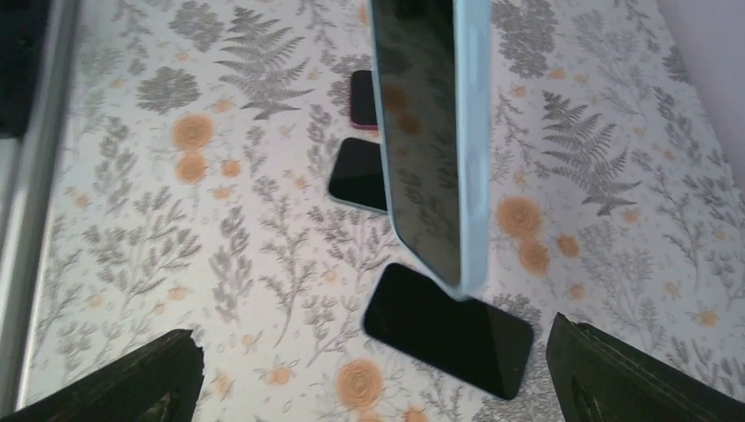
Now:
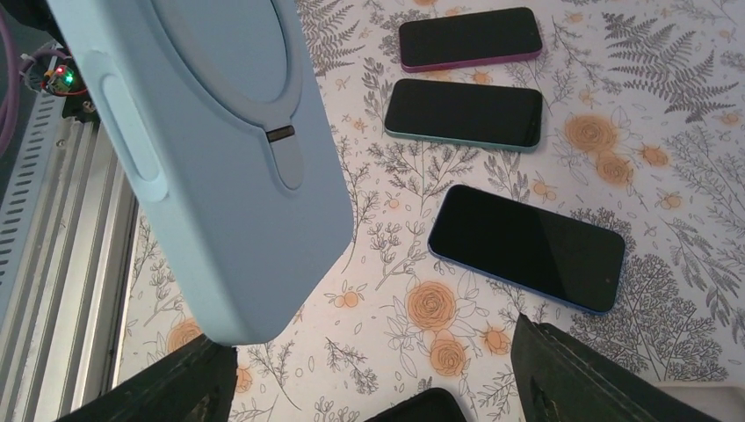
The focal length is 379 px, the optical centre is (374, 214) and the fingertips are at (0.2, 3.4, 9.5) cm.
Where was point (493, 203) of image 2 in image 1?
[426, 286]
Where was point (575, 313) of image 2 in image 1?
[485, 395]
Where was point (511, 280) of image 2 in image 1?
[433, 364]
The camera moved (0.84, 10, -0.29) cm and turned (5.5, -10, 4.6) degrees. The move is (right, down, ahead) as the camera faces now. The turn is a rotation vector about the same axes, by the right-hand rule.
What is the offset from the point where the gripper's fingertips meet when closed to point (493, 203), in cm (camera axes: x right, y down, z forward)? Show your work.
In image 1: (426, 286)
Lens distortion: small
Corrected for the turn = (426, 286) rotated by (-5.5, 10, -4.6) degrees = (505, 321)
Disparity in y = 321 - 203 = 118 px
Pixels from centre = 321 - 214 = 107 px
Depth = (focal length × move down - pixels from centre × move ahead) / disparity = (379 × 10 - 107 × (-0.29)) / 118 = (3790 - (-31.03)) / 118 = 3821.03 / 118 = 32.4 cm
Right of the camera = (x - centre x) × depth / focal length = (493 - 374) × 32.4 / 379 = 10.2 cm
Down from the camera = (y - centre y) × depth / focal length = (203 - 214) × 32.4 / 379 = -0.9 cm
From the fingertips = (right, down, depth) - fingertips = (10.2, -0.9, 32.4) - (0.2, 3.4, 9.5) = (10.0, -4.3, 22.9) cm
Would the fingertips close on that exact spot? no
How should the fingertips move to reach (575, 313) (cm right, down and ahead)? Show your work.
In image 1: (485, 395)
Lens distortion: small
Corrected for the turn = (485, 395) rotated by (-5.5, 10, -4.6) degrees = (588, 445)
Disparity in y = 445 - 313 = 132 px
Pixels from centre = 445 - 214 = 231 px
Depth = (focal length × move down - pixels from centre × move ahead) / disparity = (379 × 10 - 231 × (-0.29)) / 132 = (3790 - (-66.99)) / 132 = 3856.99 / 132 = 29.2 cm
Right of the camera = (x - centre x) × depth / focal length = (575 - 374) × 29.2 / 379 = 15.5 cm
Down from the camera = (y - centre y) × depth / focal length = (313 - 214) × 29.2 / 379 = 7.6 cm
From the fingertips = (right, down, depth) - fingertips = (15.5, 7.6, 29.2) - (0.2, 3.4, 9.5) = (15.3, 4.2, 19.7) cm
Would the fingertips close on that exact spot? no
